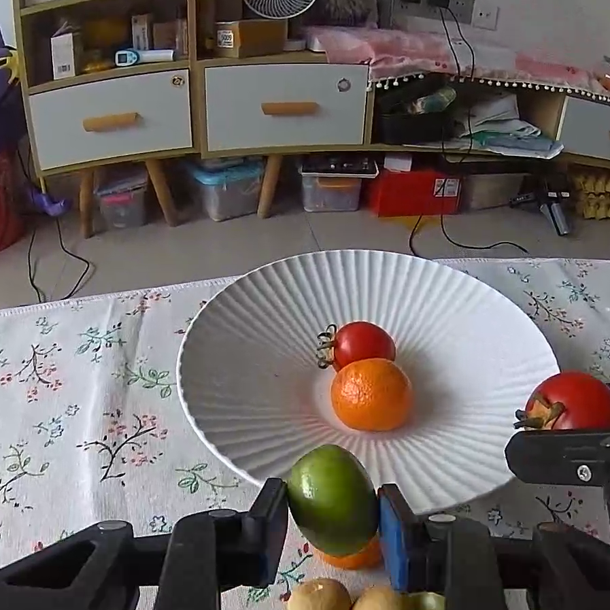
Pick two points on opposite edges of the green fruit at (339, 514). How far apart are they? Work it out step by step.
Physical span ≈ 3.3 cm
Opposite edges: (308, 452), (357, 551)
Span in the image = √((357 − 308)² + (551 − 452)²) = 110 px
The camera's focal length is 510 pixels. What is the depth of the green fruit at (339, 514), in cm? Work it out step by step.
Distance from the camera = focal length × physical span ÷ span in the image = 510 × 3.3 ÷ 110 = 15.3 cm
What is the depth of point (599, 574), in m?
0.079
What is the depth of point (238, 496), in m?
0.248
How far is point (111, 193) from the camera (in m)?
1.070
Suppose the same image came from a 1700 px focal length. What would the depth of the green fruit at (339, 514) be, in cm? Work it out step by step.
Distance from the camera = focal length × physical span ÷ span in the image = 1700 × 3.3 ÷ 110 = 51.0 cm
